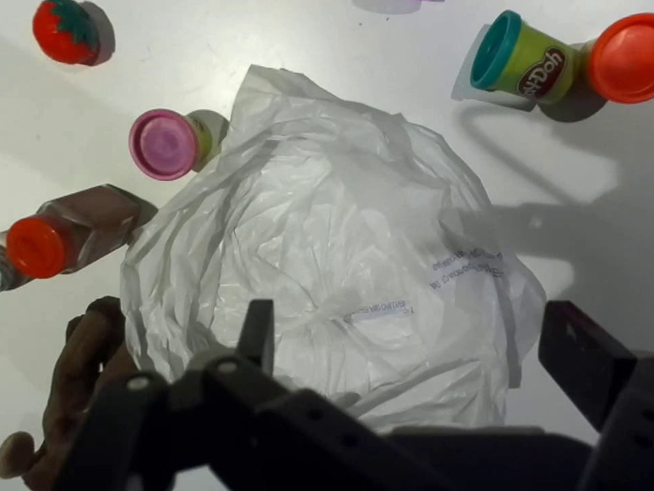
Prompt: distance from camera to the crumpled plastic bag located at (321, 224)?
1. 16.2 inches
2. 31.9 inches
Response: 1

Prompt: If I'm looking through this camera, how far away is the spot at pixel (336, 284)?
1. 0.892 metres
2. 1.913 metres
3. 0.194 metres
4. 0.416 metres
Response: 4

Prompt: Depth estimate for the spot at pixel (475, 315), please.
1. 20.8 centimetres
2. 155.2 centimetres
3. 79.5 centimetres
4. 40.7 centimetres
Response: 4

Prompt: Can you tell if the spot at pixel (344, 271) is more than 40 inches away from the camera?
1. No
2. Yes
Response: 1

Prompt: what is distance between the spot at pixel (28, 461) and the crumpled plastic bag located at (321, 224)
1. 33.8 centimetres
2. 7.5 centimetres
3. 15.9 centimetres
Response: 1

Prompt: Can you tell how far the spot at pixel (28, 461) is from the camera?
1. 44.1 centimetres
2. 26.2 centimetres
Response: 1

